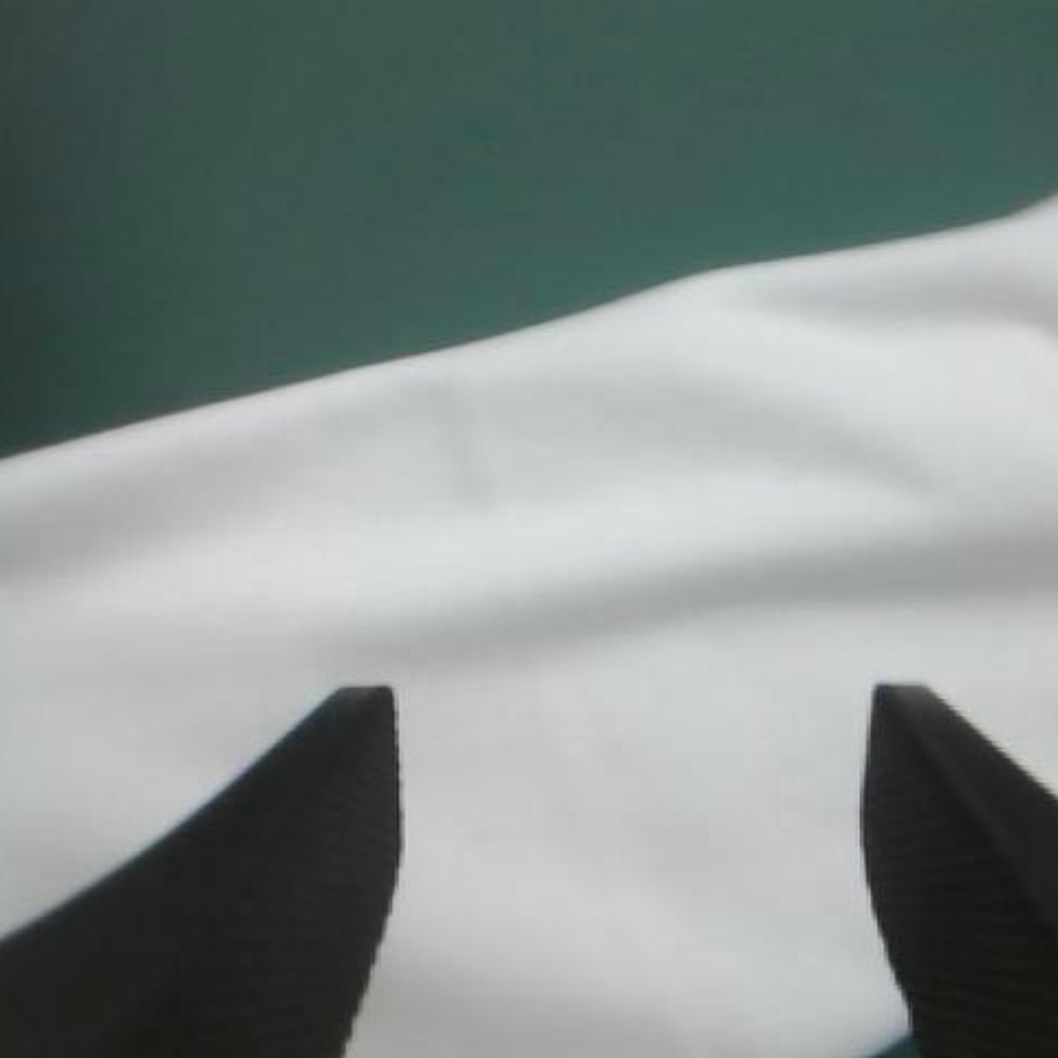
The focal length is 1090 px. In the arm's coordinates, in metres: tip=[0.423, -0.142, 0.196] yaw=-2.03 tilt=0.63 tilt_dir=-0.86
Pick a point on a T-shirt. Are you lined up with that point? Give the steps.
T-shirt: at (662, 554)
Where the gripper would land, going straight down: (490, 741)
Offset right in the picture ≈ 0.039 m
Offset up in the picture ≈ 0.041 m
Picture right, in the arm's axes = (cos(yaw), sin(yaw)) = (cos(-2.03), sin(-2.03)) = (-0.443, -0.896)
Picture up, in the arm's axes = (-sin(yaw), cos(yaw)) = (0.896, -0.443)
Move = offset right × picture right + offset up × picture up = 0.039 × (-0.443, -0.896) + 0.041 × (0.896, -0.443) = (0.019, -0.053) m
New position = tip + move = (0.423, -0.142) + (0.019, -0.053) = (0.442, -0.195) m
Length of the move = √(0.019² + (-0.053)²) = 0.056 m
Lined up (within 0.02 m)? 0.056 ≥ 0.02, so no
